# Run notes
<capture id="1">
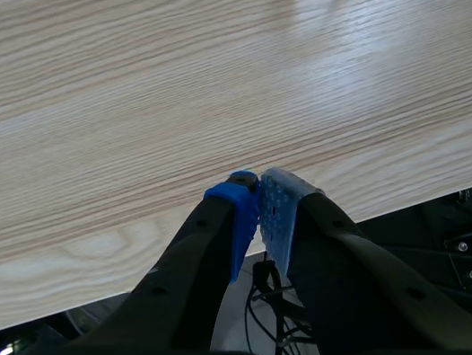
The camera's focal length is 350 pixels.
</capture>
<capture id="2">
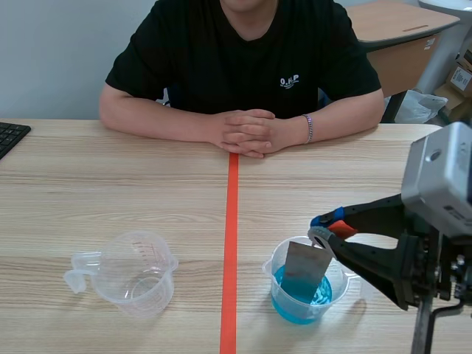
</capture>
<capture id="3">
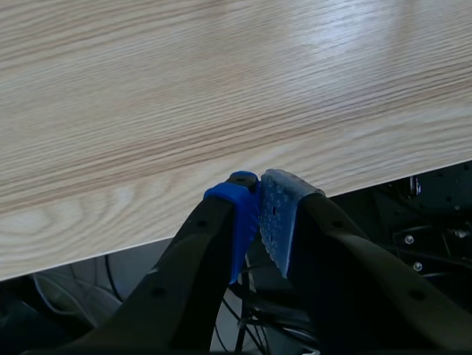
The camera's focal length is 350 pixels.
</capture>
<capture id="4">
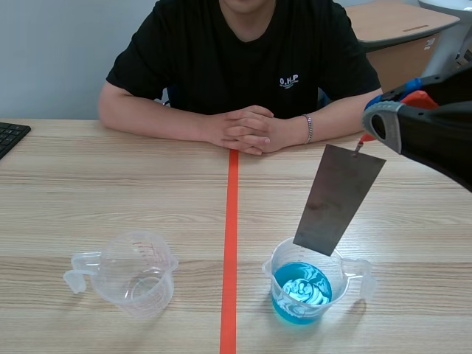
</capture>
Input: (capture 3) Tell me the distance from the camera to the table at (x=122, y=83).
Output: approximately 8.2 in
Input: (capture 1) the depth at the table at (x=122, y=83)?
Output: approximately 8.4 in
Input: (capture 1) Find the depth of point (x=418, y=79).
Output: approximately 7.7 in
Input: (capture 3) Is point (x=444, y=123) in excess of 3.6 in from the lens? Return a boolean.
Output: true
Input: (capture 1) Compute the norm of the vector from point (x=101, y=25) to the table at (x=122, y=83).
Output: approximately 1.7 in
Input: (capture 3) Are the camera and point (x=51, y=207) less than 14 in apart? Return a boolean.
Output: true
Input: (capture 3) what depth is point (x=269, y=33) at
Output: approximately 8.1 in
